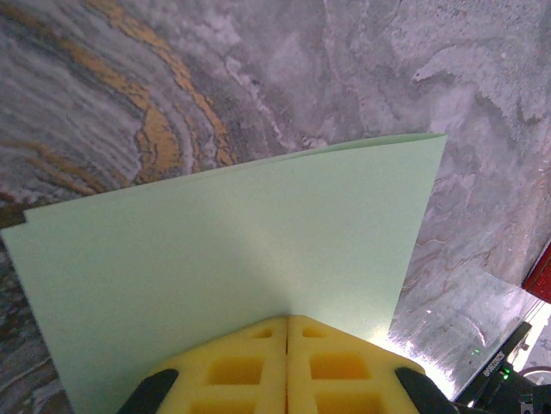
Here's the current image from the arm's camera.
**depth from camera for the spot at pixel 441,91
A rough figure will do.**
~10 centimeters

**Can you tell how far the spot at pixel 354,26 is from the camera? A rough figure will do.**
~7 centimeters

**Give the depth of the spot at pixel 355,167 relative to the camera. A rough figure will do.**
~8 centimeters

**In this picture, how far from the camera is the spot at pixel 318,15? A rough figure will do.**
~6 centimeters

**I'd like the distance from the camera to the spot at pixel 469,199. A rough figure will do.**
~14 centimeters

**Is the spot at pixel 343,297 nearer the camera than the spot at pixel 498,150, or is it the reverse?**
the spot at pixel 343,297

